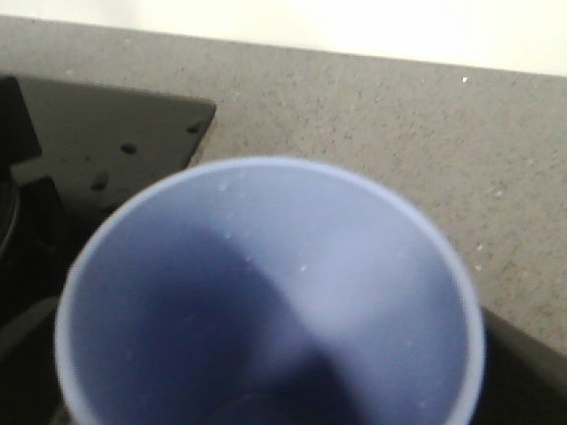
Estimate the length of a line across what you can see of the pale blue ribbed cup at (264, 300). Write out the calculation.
Actual size ≈ 7.8 cm
Endpoints: (61, 300), (477, 300)
Apparent size = 477 − 61 = 416 px
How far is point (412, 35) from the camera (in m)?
0.395
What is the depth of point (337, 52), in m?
0.398
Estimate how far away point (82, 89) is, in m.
0.351
